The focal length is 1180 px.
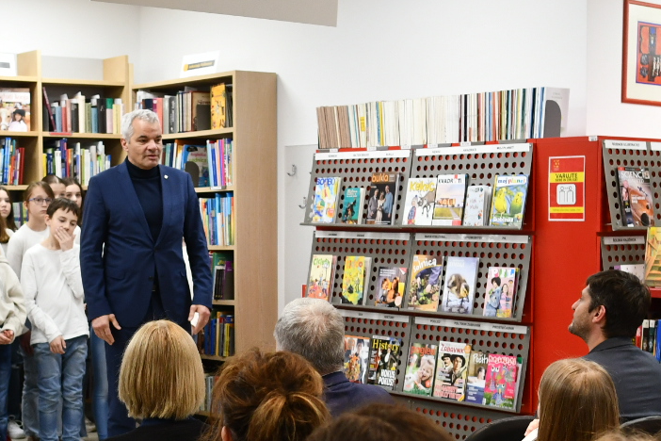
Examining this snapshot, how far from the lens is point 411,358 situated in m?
6.23

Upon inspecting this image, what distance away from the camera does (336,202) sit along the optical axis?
6.69m

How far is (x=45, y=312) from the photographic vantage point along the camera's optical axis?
627cm

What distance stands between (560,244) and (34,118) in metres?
4.65

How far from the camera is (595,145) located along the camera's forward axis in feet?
18.6

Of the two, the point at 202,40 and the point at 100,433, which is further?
the point at 202,40

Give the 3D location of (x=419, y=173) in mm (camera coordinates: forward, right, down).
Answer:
(6356, 467, -243)

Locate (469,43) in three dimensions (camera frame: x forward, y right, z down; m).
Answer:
(7.10, 0.80, -1.03)

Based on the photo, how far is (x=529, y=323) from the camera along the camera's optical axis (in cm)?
586

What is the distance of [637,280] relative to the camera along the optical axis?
427 centimetres

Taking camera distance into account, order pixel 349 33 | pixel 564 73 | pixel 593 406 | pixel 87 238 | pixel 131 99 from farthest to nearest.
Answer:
pixel 131 99
pixel 349 33
pixel 564 73
pixel 87 238
pixel 593 406

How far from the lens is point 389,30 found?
763 cm

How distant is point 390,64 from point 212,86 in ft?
5.22

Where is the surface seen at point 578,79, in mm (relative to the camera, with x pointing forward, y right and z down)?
(6402, 1295, -731)

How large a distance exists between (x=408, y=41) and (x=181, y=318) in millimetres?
2725

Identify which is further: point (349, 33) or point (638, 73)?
point (349, 33)

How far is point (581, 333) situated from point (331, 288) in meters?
2.56

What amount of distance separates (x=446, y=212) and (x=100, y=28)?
175 inches

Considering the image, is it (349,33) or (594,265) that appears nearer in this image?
(594,265)

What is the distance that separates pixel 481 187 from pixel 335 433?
483cm

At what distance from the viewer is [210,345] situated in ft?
27.8

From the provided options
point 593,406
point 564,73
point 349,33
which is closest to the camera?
point 593,406

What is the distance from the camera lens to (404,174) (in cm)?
642
